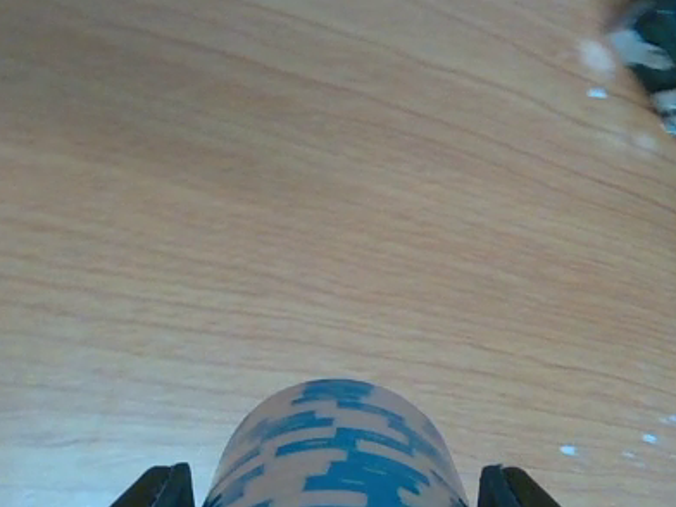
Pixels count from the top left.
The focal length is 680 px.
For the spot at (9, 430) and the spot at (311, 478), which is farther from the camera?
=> the spot at (9, 430)
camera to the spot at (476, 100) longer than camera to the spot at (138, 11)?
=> yes
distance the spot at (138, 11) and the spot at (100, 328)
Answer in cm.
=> 9.6 cm
